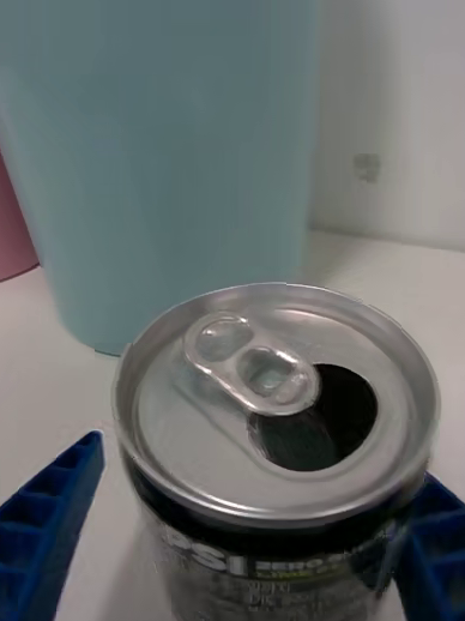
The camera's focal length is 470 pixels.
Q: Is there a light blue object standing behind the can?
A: Yes, a large light blue object stands behind the can.
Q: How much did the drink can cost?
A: The photo can't show what the can cost.
Q: How far away does the light blue bin seen at column 157, row 102 sit from the point where this was shot?
A: 16cm
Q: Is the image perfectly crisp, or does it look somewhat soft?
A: The image looks somewhat soft, with smeared fine detail.
Q: I need the depth offset of the spot at column 362, row 276 relative to the spot at column 131, row 549, please.
A: 13cm
Q: Work out whether the spot at column 361, row 163 or the spot at column 114, row 119 is the more distant one.
A: The spot at column 361, row 163
